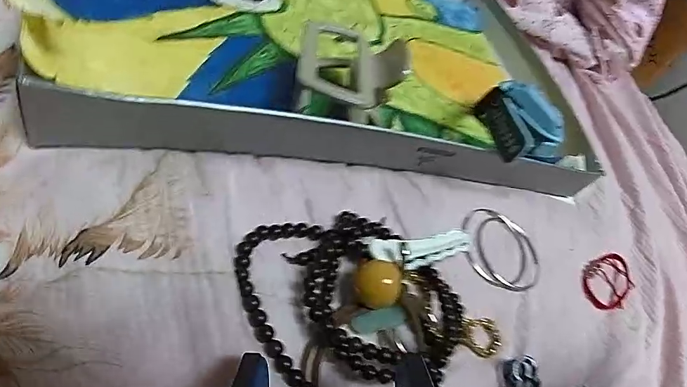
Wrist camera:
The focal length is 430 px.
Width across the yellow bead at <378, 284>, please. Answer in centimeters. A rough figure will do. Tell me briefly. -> Just about 2 cm.
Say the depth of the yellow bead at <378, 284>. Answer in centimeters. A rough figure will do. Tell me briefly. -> Maybe 16 cm.
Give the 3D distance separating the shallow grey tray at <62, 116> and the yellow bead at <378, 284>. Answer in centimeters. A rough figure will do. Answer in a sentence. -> They're about 13 cm apart.
